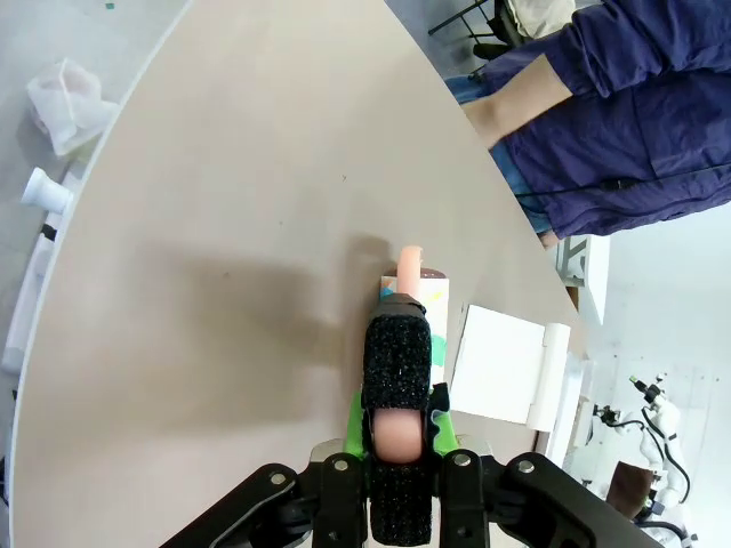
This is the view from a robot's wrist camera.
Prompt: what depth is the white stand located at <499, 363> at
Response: Its depth is about 38 centimetres.

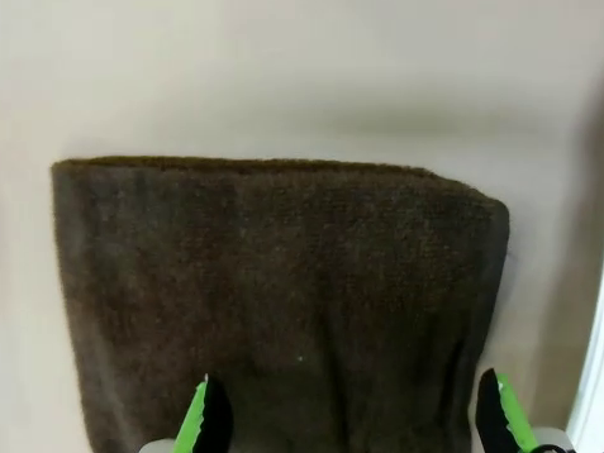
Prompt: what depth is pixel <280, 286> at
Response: Its depth is about 16 centimetres.

